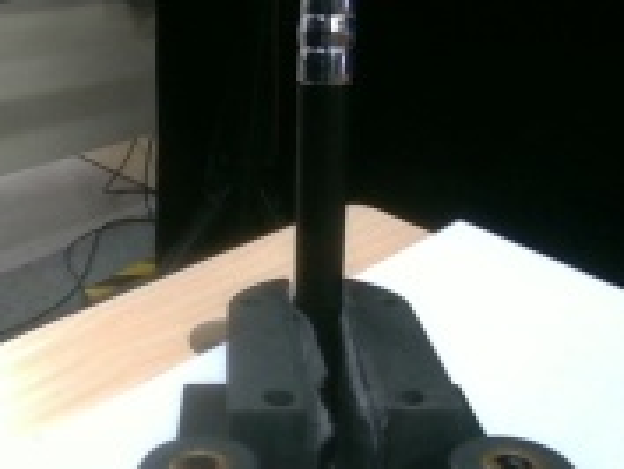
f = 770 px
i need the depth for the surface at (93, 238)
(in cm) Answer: 188.4 centimetres
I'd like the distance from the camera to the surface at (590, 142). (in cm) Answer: 108.1 centimetres
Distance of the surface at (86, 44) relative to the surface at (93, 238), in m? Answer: 0.505 metres
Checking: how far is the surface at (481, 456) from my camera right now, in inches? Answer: 2.8 inches
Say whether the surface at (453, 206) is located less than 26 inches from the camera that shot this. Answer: nope
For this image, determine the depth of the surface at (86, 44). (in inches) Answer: 62.7 inches
